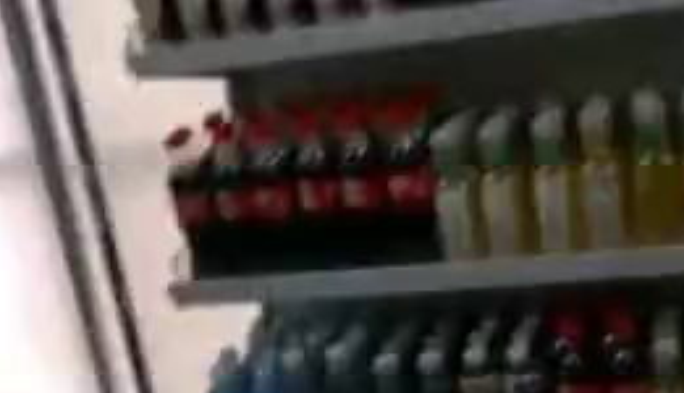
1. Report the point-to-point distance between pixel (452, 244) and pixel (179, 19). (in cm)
50 cm.
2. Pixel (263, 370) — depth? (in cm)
138 cm.
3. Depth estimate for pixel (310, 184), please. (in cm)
124 cm.
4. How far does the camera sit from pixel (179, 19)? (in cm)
130 cm.
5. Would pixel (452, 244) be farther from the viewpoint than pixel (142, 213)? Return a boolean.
False
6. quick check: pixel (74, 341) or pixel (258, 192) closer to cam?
Pixel (258, 192).
